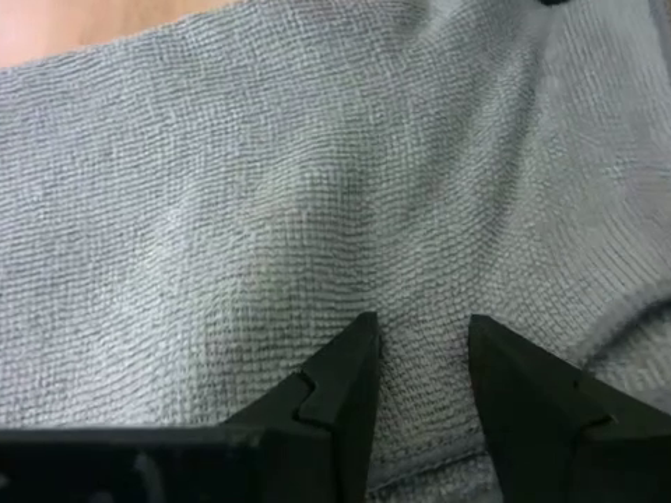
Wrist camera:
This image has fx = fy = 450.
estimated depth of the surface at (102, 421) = 0.108m
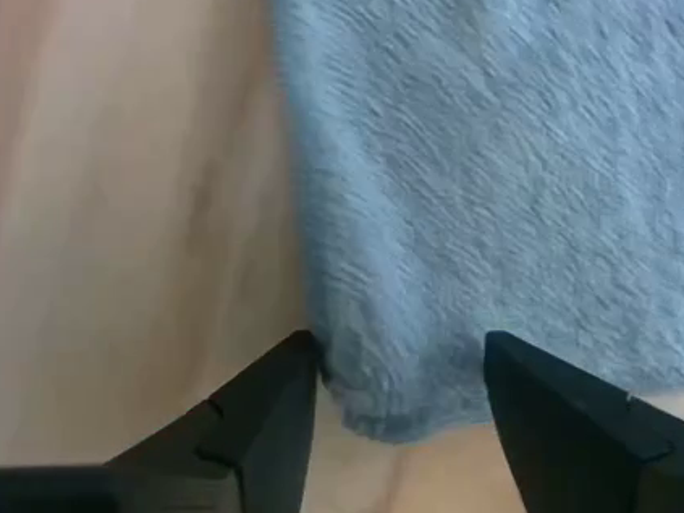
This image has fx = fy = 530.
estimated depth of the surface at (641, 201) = 0.119m
